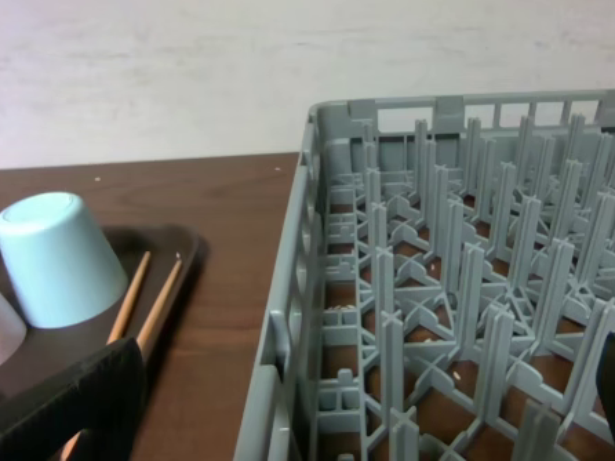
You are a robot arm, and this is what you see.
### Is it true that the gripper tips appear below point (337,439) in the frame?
No.

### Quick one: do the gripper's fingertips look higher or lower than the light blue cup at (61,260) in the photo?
In the photo, the gripper's fingertips appear lower than the light blue cup at (61,260).

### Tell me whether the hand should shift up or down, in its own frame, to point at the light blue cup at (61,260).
It's down in the gripper's frame.

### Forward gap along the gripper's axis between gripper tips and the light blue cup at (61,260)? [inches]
7.8 in from the fingertips.

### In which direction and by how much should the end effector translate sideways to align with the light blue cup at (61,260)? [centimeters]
Around 22.0 cm to the left.

